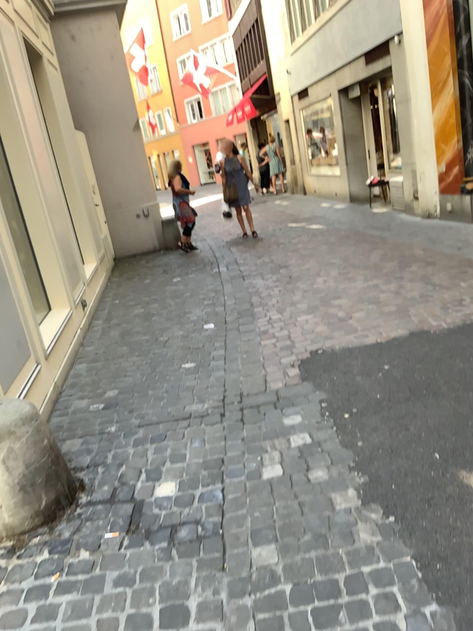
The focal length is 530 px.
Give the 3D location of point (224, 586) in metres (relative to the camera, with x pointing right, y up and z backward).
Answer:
(-0.04, -0.91, -1.76)

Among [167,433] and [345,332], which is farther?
[345,332]

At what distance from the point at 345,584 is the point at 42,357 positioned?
7.42 ft

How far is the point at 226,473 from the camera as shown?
238 centimetres

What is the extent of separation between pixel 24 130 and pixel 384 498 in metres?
4.13

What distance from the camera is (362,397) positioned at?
2.82 metres

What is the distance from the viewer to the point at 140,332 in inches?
184

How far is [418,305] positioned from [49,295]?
2.88 metres

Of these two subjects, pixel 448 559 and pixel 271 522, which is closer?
pixel 448 559

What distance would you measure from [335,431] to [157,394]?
1.25 m

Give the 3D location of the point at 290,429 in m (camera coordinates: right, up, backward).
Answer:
(0.27, -0.58, -2.66)

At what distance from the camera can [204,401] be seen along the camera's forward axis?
313 centimetres

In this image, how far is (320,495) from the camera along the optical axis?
2.11 meters

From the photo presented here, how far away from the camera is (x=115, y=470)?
2.54 metres

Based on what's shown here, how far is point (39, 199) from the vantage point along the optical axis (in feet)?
14.5

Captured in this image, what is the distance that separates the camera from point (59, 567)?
1958 millimetres

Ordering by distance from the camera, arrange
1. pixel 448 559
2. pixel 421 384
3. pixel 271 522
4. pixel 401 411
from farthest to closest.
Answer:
pixel 421 384
pixel 401 411
pixel 271 522
pixel 448 559

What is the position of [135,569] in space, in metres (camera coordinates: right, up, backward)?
(-0.37, -0.92, -1.90)

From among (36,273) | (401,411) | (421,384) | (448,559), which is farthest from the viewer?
(36,273)

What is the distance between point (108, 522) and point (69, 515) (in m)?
0.21

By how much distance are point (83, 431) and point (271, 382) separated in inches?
44.6

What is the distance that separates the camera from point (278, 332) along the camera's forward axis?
407cm

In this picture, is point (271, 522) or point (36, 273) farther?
point (36, 273)
